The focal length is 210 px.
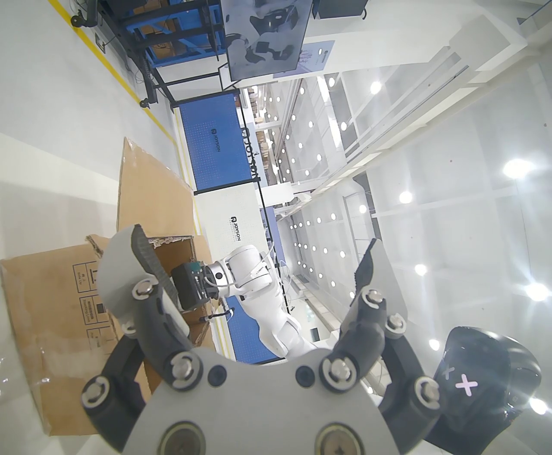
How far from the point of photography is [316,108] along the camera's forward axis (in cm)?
581.4

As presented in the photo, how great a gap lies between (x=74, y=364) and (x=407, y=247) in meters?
5.637

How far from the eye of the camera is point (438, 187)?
403.0 cm

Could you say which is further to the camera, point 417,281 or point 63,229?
point 417,281

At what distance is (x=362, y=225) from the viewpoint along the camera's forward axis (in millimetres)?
5803

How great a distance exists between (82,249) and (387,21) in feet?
13.399

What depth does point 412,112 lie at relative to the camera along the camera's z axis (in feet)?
12.656

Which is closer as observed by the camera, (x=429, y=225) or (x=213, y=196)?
(x=213, y=196)

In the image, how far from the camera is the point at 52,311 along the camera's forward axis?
0.230 m

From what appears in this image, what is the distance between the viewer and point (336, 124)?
5517 mm

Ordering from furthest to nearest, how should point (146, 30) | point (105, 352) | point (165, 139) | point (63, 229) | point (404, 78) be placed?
point (404, 78) > point (165, 139) > point (146, 30) > point (63, 229) > point (105, 352)

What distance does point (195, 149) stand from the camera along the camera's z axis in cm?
320.5

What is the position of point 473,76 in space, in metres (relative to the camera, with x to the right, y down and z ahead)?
(3.766, -2.772, 3.274)

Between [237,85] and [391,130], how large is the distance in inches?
126.08

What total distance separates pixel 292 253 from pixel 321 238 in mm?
1156

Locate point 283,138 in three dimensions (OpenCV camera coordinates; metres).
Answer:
(0.627, -3.052, 6.713)

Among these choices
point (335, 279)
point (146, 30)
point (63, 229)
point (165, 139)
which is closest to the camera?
point (63, 229)

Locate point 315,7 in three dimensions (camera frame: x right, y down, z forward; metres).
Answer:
(0.630, -2.736, 2.325)

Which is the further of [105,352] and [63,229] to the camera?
[63,229]

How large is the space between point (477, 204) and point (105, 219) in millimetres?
5566

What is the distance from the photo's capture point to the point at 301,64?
2969mm

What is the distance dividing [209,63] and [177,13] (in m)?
0.902

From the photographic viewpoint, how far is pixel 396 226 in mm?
4804
